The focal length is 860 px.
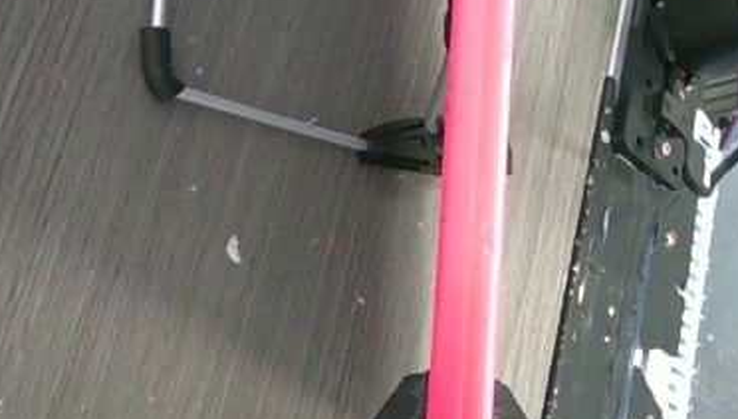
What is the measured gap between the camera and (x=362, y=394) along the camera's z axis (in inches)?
14.14

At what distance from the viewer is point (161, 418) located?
30.4cm

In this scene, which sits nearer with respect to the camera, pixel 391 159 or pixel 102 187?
pixel 102 187

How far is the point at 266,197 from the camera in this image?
0.344 metres

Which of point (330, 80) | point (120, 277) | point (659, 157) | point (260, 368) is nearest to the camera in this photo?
point (120, 277)

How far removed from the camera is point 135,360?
0.989 feet

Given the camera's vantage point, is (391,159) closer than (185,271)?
No

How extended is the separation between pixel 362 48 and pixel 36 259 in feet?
0.549

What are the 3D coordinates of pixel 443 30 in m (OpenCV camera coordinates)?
(0.035, -0.080, 0.397)

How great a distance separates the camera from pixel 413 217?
0.391 meters

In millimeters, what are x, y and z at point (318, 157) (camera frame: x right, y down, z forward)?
(-20, -20, 362)

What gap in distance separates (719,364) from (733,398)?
2.9cm

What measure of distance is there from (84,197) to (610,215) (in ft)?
0.979

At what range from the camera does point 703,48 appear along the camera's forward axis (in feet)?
1.661

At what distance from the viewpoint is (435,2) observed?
41.8 cm

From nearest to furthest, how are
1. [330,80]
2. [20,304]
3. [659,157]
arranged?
[20,304]
[330,80]
[659,157]

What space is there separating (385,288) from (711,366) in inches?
10.94

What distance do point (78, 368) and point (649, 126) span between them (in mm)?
362

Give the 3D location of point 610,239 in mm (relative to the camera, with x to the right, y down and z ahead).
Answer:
(139, 17, 482)

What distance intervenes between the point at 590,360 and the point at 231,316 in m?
0.221

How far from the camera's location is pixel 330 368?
1.149ft

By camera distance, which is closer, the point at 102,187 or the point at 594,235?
the point at 102,187

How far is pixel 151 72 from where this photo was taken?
318 millimetres
